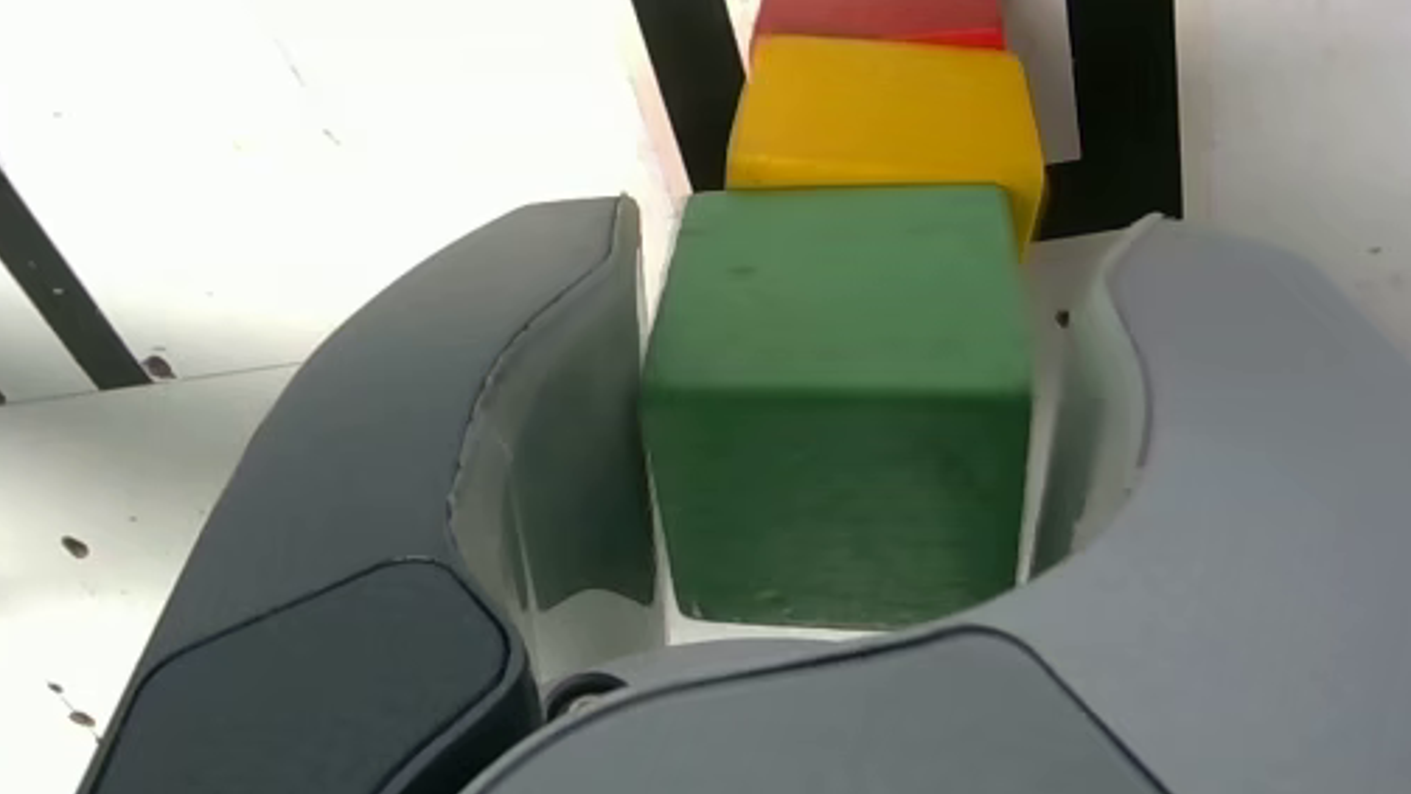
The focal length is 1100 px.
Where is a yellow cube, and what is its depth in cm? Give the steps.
Pixel: (834, 113)
Opposite edges: (745, 94), (1042, 155)
Span in pixels = √((1042 - 745)² + (155 - 94)²) = 303 px
Real span ≈ 4.1 cm
Depth = focal length × real span / span in pixels = 1100 × 4.1 / 303 = 14.9 cm
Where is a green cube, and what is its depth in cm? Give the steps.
Pixel: (840, 349)
Opposite edges: (643, 406), (1030, 406)
Span in pixels = 1030 - 643 = 387 px
Real span ≈ 3.8 cm
Depth = focal length × real span / span in pixels = 1100 × 3.8 / 387 = 10.8 cm
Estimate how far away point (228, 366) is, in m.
0.300
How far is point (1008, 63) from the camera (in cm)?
15.9
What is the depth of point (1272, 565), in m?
0.063
